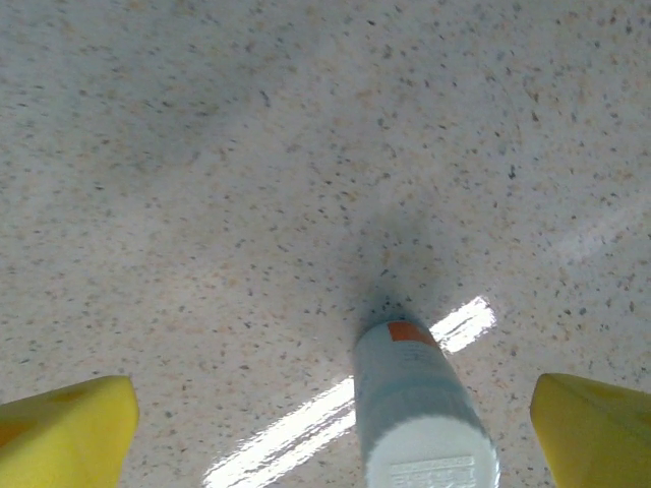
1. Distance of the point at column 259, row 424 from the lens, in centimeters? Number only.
20.8
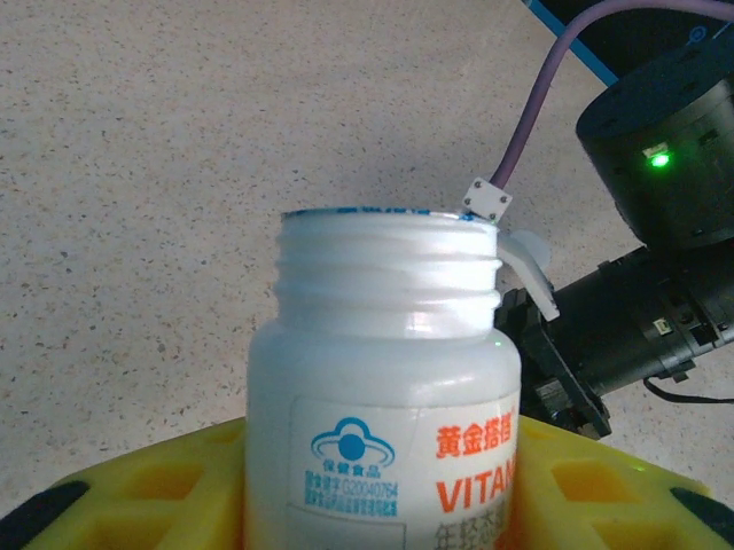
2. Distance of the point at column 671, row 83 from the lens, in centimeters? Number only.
16.5
